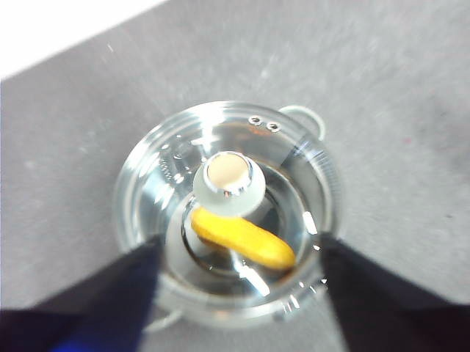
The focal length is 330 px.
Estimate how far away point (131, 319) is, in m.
0.100
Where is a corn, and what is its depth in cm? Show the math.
Location: (242, 239)
Opposite edges: (190, 215), (294, 259)
Apparent span = √((294 - 190)² + (259 - 215)²) = 113 px
True span ≈ 13.1 cm
Depth = focal length · true span / apparent span = 330 · 13.1 / 113 = 38.3 cm
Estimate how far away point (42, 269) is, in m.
0.458
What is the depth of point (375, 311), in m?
0.087
